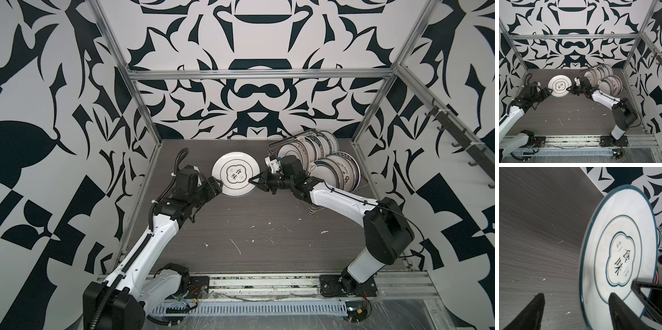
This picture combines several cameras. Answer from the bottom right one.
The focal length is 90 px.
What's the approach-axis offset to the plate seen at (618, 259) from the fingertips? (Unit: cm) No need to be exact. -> About 6 cm
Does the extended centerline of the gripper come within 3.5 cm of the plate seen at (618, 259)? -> No
